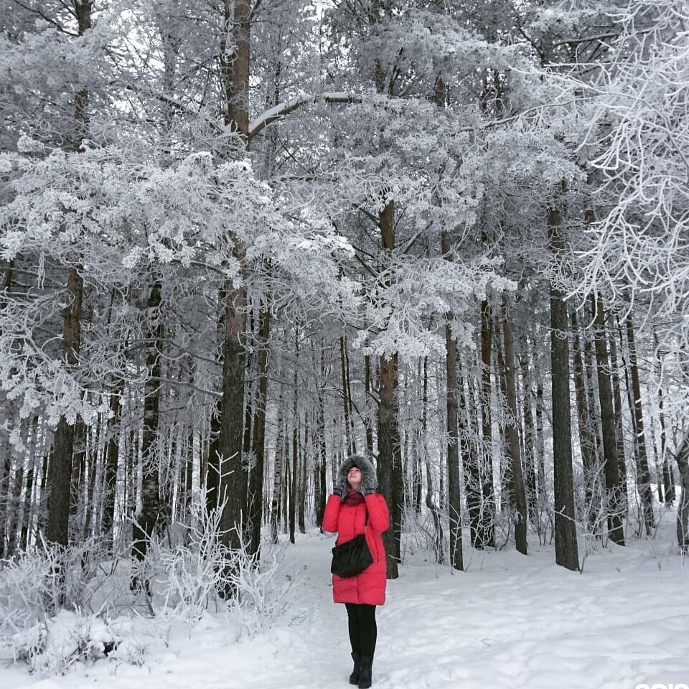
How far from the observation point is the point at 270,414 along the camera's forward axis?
20.3m

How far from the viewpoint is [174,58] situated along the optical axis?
8450 mm

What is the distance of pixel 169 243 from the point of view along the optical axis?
753cm

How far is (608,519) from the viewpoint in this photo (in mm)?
11121

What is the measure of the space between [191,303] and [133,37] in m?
4.85

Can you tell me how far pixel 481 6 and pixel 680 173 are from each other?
7.03 metres

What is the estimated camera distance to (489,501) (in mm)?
10914

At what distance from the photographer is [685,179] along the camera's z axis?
15.8 feet

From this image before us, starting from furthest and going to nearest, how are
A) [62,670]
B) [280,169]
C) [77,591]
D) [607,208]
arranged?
[280,169], [607,208], [77,591], [62,670]

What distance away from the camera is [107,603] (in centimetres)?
499

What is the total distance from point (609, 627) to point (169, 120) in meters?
8.04

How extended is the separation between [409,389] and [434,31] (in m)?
8.33

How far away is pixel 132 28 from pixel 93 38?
1155 millimetres

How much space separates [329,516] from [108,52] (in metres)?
6.90

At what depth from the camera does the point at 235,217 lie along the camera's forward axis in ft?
20.9

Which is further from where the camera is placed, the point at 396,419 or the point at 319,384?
the point at 319,384

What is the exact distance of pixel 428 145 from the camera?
800cm

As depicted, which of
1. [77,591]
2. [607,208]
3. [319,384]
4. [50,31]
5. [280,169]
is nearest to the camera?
[77,591]

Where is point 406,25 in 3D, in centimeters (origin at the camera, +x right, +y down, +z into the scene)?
(98, -503, 870)

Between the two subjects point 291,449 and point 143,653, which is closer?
point 143,653

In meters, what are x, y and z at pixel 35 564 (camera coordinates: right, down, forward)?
(-3.10, 2.21, 5.42)

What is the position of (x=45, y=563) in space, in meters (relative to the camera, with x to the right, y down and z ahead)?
(-3.01, 2.20, 5.43)

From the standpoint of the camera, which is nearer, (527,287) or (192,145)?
(192,145)
